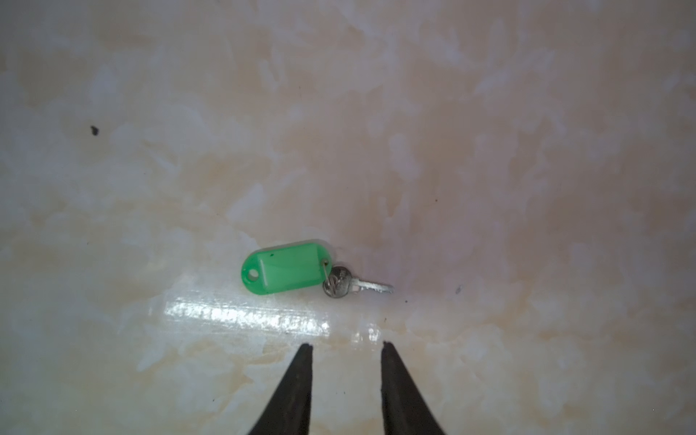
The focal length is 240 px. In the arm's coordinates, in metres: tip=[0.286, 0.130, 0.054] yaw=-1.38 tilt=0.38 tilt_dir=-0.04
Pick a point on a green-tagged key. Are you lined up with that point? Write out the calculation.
Green-tagged key: pixel (286, 273)
Going straight down, the gripper lands at: (336, 303)
Error right in the picture: about -0.027 m
Error up in the picture: about 0.019 m
Picture right, in the arm's axes = (cos(yaw), sin(yaw)) = (cos(-1.38), sin(-1.38)) = (0.190, -0.982)
Picture up, in the arm's axes = (-sin(yaw), cos(yaw)) = (0.982, 0.190)
Move = error right * picture right + error up * picture up = -0.027 * (0.190, -0.982) + 0.019 * (0.982, 0.190) = (0.014, 0.030) m
Goal = tip + move = (0.286, 0.130) + (0.014, 0.030) = (0.300, 0.160) m
Distance to move = sqrt(0.014^2 + 0.030^2) = 0.033 m
Lined up (within 0.02 m)? 0.033 >= 0.02, so no
